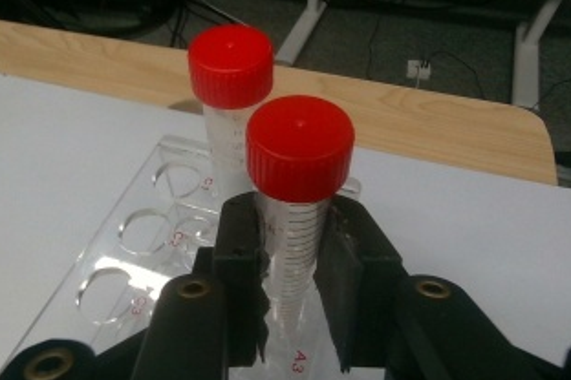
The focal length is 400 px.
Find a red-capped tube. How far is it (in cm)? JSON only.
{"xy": [299, 147], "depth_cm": 6.4}
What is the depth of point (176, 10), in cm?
158.3
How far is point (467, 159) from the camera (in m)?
0.261
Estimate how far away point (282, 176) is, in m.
0.066
